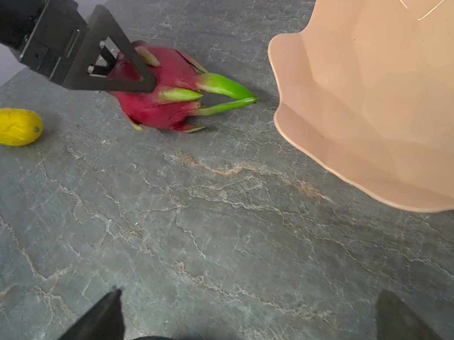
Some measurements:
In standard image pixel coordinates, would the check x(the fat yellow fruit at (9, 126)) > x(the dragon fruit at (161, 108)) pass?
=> no
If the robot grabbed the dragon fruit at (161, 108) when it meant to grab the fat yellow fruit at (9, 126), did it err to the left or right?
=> right
